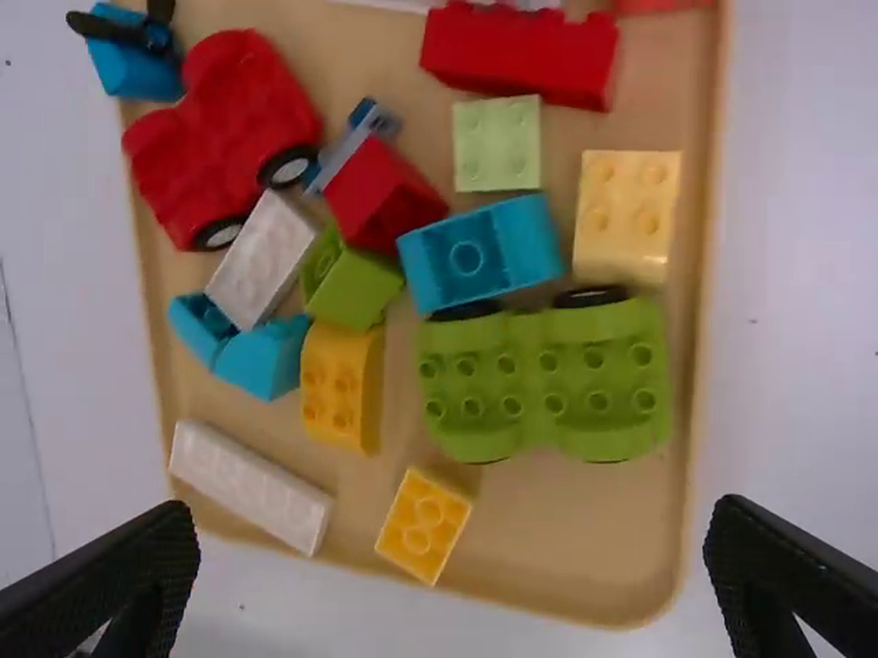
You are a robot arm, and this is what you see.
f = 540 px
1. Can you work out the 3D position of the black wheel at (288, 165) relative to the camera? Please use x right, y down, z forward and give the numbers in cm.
(-6.9, -7.2, 22.8)
